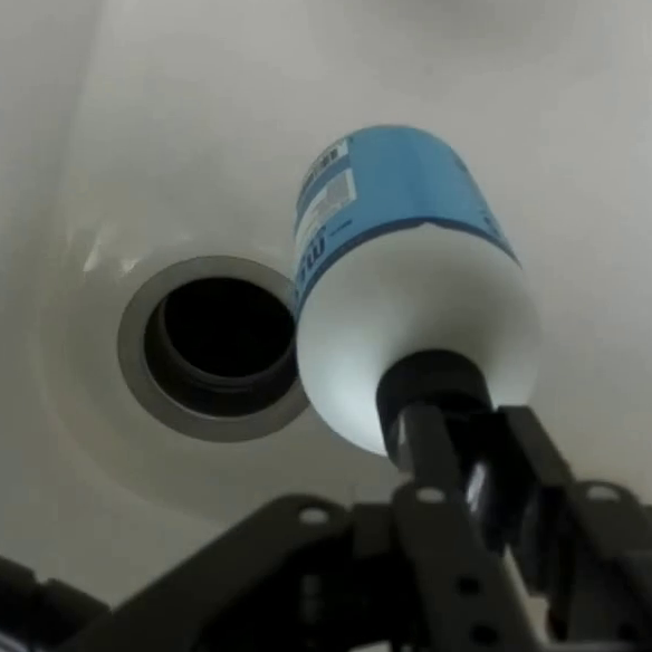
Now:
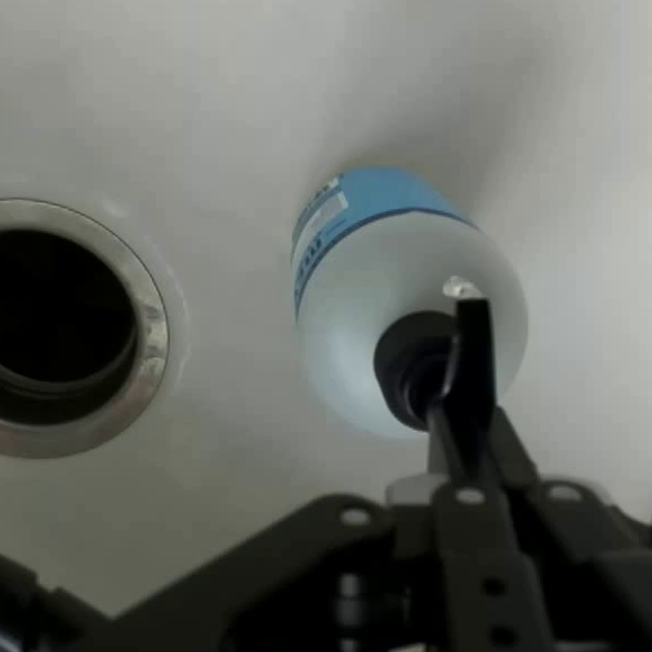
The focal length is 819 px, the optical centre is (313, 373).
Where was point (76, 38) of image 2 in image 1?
[226, 135]
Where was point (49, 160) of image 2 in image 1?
[218, 225]
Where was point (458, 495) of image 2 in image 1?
on the gripper
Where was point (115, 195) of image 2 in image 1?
[269, 243]
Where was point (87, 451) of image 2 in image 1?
[272, 429]
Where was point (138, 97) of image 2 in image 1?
[278, 169]
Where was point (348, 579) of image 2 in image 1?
on the gripper
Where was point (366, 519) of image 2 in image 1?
on the gripper
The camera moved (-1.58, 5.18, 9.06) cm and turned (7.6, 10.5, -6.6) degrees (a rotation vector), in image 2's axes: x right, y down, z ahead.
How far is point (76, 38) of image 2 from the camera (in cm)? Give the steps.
In image 1: (226, 135)
Lens distortion: small
Corrected for the turn = (226, 135) rotated by (-7.6, -10.5, 6.6) degrees = (97, 226)
Disparity in y = 226 - 38 = 188 px
Pixels from centre = 226 - 373 = -147 px
Depth = (focal length * move down - pixels from centre * move ahead) / disparity = (819 * 5.18 - (-147) * 9.06) / 188 = (4242.42 - (-1331.82)) / 188 = 5574.24 / 188 = 29.7 cm
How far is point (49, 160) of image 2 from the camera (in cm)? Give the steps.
In image 1: (218, 225)
Lens distortion: small
Corrected for the turn = (218, 225) rotated by (-7.6, -10.5, 6.6) degrees = (76, 313)
Disparity in y = 313 - 160 = 153 px
Pixels from centre = 313 - 373 = -60 px
Depth = (focal length * move down - pixels from centre * move ahead) / disparity = (819 * 5.18 - (-60) * 9.06) / 153 = (4242.42 - (-543.6)) / 153 = 4786.02 / 153 = 31.3 cm
